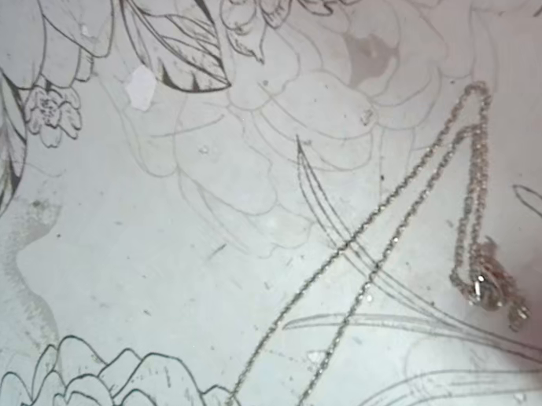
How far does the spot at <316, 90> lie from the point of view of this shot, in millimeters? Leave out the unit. 133
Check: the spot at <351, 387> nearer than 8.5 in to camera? yes
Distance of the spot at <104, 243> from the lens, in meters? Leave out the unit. 0.182
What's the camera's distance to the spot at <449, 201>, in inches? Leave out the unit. 4.7
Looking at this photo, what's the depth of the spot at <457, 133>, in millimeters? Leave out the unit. 115
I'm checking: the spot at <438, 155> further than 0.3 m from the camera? no
